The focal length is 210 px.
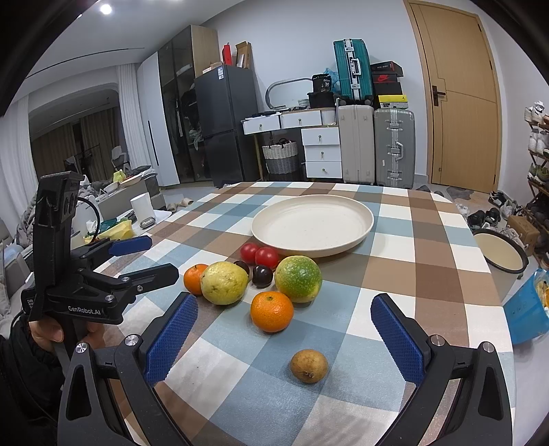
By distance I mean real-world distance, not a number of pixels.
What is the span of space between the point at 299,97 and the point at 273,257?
225.9 centimetres

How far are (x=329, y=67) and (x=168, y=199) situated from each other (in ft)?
8.479

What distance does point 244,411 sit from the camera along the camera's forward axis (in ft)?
0.395

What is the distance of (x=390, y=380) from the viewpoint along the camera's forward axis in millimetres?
125

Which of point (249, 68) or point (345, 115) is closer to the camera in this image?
point (345, 115)

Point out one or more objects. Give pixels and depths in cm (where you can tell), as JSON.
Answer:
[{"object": "green-and-yellow guava", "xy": [297, 279], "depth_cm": 19.4}, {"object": "round cream plate", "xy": [357, 233]}]

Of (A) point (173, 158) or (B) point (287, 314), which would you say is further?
(A) point (173, 158)

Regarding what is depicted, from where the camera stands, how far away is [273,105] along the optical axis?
208.1cm

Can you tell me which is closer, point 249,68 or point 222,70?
point 222,70

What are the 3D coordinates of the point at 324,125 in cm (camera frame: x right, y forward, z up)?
(35.0, 163.7, 98.7)

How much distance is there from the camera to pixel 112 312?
9.7 centimetres

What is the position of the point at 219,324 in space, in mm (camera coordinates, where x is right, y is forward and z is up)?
(-69, 204, -93)

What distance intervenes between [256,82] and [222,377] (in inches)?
107.11

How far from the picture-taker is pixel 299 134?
206.6cm

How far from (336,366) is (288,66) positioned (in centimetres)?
254.3

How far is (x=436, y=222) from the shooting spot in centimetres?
31.7

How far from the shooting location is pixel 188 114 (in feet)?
7.173

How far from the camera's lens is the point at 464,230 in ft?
0.913
